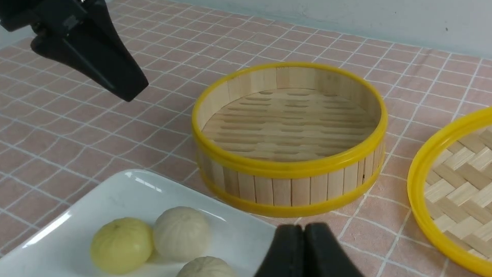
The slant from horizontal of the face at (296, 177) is 87°.
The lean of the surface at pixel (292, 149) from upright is 83°.
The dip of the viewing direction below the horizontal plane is 36°.
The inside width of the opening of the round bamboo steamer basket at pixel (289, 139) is 8in.
